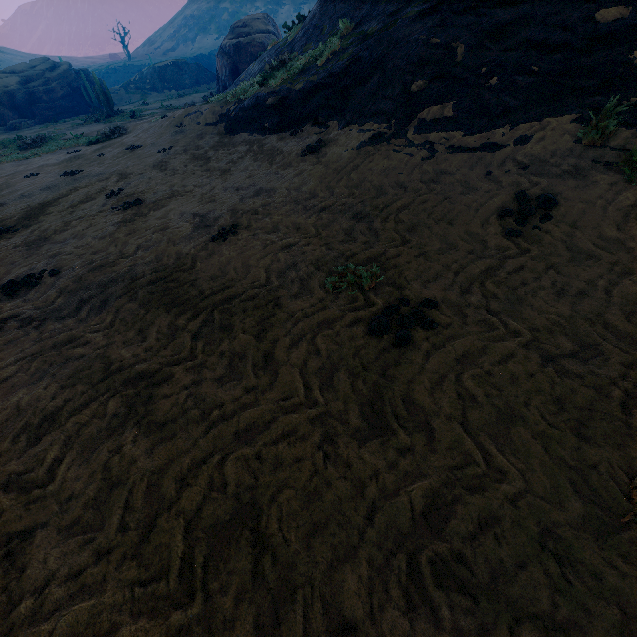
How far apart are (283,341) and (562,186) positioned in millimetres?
4270

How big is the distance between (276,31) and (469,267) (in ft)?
106

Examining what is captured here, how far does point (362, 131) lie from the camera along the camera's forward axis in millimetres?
7395

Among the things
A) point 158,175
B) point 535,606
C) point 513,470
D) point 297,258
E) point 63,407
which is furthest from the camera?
point 158,175

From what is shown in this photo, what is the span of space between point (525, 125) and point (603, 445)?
5316mm

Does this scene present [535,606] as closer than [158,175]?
Yes

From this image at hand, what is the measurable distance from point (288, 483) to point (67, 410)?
2179 mm

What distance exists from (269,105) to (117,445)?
11.6 m

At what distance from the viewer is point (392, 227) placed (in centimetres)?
475

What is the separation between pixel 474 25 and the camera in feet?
21.4

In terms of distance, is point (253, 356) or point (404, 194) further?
point (404, 194)

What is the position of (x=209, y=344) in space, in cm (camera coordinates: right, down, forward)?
(-117, 28, 342)

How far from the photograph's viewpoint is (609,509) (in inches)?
73.3

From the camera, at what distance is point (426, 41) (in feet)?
23.3

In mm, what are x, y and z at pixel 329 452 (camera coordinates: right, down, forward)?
(83, 975, 2320)

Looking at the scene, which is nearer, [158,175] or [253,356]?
[253,356]

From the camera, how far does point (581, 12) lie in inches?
212

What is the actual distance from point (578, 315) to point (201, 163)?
10.1 meters

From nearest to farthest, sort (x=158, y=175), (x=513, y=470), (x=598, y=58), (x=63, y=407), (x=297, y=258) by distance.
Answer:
(x=513, y=470) < (x=63, y=407) < (x=297, y=258) < (x=598, y=58) < (x=158, y=175)

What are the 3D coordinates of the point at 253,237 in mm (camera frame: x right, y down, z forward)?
(-1089, -1355, 5320)

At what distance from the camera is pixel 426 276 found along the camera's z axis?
150 inches

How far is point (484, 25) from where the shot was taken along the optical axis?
6.36 m

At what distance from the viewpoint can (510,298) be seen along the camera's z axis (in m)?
3.33
